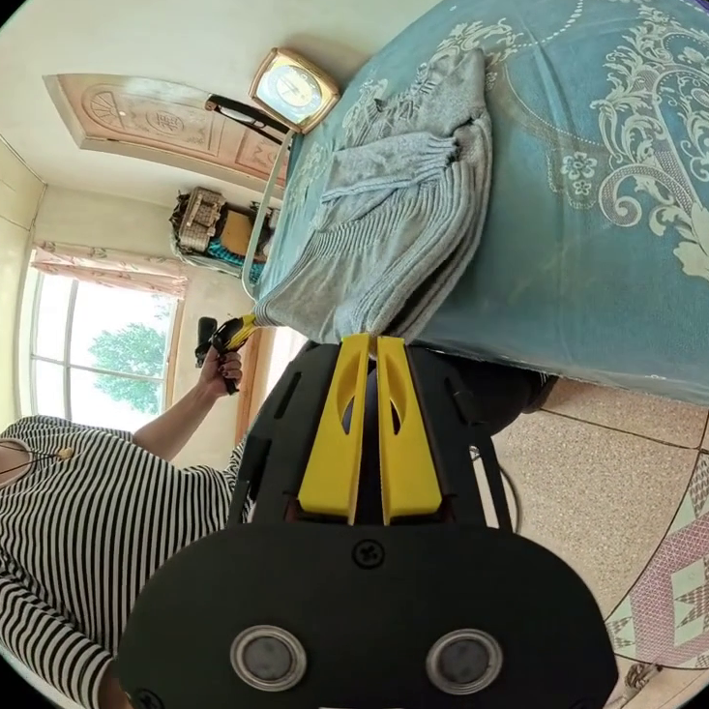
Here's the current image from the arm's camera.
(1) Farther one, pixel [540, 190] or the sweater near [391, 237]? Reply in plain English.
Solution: Given pixel [540, 190] and the sweater near [391, 237], the farther one from the lens is the sweater near [391, 237].
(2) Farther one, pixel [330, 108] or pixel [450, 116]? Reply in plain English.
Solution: Given pixel [330, 108] and pixel [450, 116], the farther one from the lens is pixel [330, 108].
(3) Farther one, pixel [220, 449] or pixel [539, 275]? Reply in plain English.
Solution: Given pixel [220, 449] and pixel [539, 275], the farther one from the lens is pixel [220, 449].
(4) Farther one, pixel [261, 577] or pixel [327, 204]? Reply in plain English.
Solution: Given pixel [261, 577] and pixel [327, 204], the farther one from the lens is pixel [327, 204].
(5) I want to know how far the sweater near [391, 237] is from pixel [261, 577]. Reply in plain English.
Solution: The estimated distance from pixel [261, 577] to the sweater near [391, 237] is 39.3 cm.
